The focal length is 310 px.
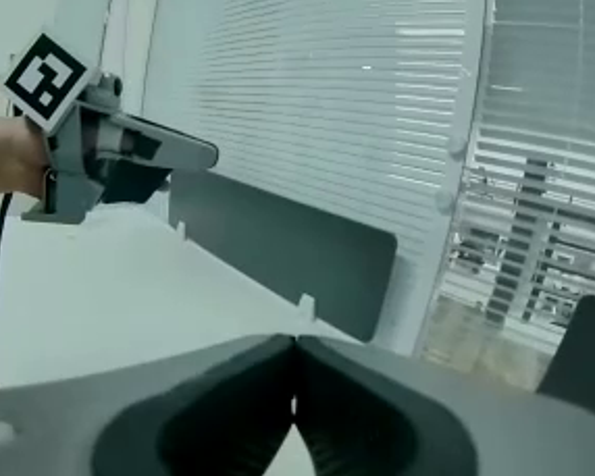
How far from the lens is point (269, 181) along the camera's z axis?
29.79 inches

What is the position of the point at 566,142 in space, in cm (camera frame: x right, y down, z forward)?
(41.1, -12.9, 37.5)

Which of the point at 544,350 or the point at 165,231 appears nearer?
the point at 544,350

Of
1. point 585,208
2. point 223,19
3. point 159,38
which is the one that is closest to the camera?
point 585,208

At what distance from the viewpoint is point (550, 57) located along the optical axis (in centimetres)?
35.7

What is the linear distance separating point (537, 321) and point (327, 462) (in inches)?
20.18

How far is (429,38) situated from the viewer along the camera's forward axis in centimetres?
46.0

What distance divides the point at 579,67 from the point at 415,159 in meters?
0.312

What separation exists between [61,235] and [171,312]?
52.7cm

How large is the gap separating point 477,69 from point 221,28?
2.402ft

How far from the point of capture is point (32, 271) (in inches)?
25.38

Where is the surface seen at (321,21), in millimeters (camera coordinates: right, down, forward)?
(54, -471, 585)

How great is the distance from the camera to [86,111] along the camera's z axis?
0.200 metres

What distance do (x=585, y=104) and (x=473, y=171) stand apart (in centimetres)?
20.8

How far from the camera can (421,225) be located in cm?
54.0

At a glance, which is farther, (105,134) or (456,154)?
(456,154)

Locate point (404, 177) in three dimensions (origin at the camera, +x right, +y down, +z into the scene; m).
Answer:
(0.195, -0.106, 0.546)

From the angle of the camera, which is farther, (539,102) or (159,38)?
(159,38)

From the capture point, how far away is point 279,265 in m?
0.746

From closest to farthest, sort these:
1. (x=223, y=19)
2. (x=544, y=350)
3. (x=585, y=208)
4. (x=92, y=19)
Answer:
(x=585, y=208) < (x=544, y=350) < (x=223, y=19) < (x=92, y=19)

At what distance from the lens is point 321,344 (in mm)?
104

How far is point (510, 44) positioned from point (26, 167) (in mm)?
658

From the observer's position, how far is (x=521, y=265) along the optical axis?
0.448m
